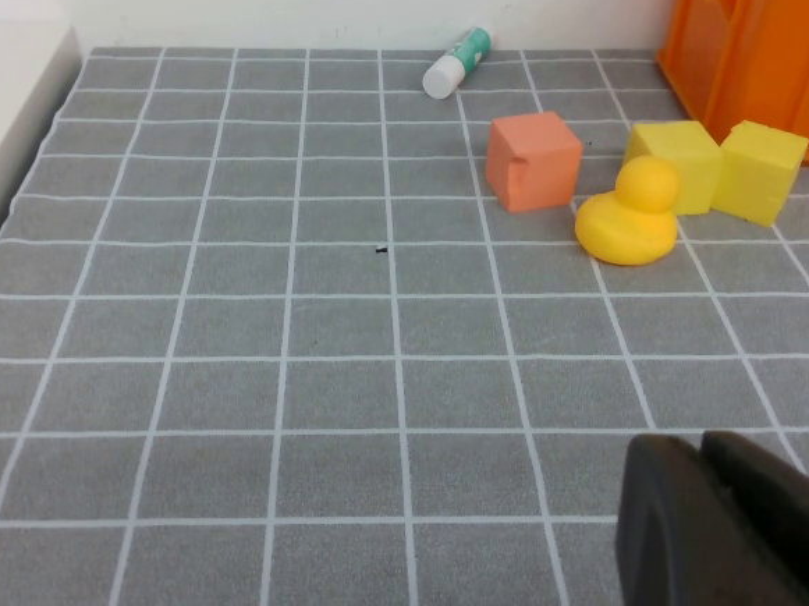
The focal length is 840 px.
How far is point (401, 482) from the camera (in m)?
0.318
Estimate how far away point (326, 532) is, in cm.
30.2
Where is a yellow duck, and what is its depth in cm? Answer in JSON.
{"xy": [625, 226], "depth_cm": 40.4}
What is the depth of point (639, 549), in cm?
10.3
